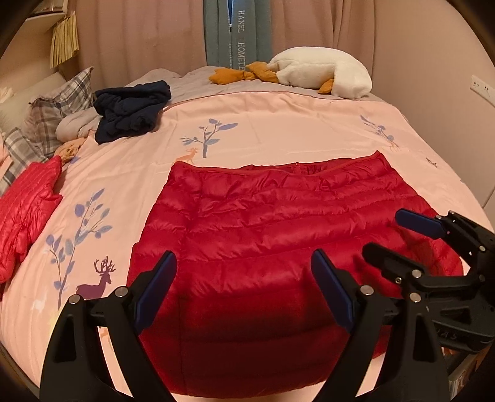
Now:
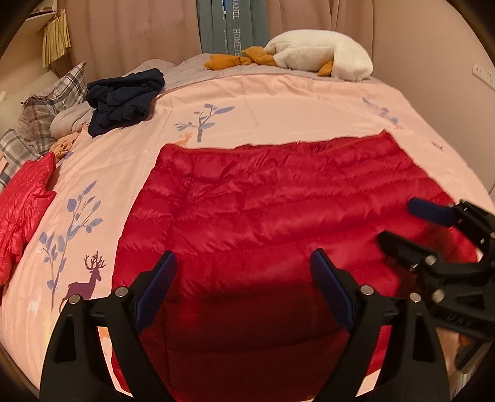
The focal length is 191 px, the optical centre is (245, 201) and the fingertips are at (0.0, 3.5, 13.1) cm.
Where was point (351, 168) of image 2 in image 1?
[343, 188]
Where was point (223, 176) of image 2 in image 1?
[229, 194]
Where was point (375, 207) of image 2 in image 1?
[360, 224]
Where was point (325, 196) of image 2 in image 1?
[317, 214]
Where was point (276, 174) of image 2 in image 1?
[275, 194]
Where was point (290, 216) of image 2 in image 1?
[287, 231]
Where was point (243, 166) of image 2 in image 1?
[246, 185]
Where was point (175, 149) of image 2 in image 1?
[186, 167]
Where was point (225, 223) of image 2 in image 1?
[232, 235]
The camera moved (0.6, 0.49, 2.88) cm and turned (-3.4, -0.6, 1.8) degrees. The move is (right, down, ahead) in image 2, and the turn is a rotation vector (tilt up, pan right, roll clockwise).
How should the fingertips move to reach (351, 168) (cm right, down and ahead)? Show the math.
Match in image 1: (343, 188)
Lens distortion: too large to triangulate
Depth ≈ 18.7 cm
Right of the camera ≈ 11.8 cm
Down from the camera ≈ -3.7 cm
From the fingertips = (right, down, depth) − fingertips = (11.8, -3.7, 18.7) − (0.0, 3.5, 13.1) = (11.8, -7.2, 5.6) cm
Would the fingertips close on that exact spot? no
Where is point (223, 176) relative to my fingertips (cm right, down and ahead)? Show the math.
Match in image 1: (229, 194)
Lens distortion: small
Without the rotation = (229, 194) rotated by (3.4, 0.6, -1.8) degrees = (231, 183)
Parallax in x = 231 − 223 = 8 px, too small to triangulate
Depth ≈ 19.5 cm
Right of the camera = (x − centre x) × depth / focal length = (223 − 245) × 19.5 / 191 = -2.2 cm
Down from the camera = (y − centre y) × depth / focal length = (176 − 201) × 19.5 / 191 = -2.6 cm
From the fingertips = (right, down, depth) − fingertips = (-2.2, -2.6, 19.5) − (0.0, 3.5, 13.1) = (-2.2, -6.1, 6.4) cm
Would the fingertips close on that exact spot? no
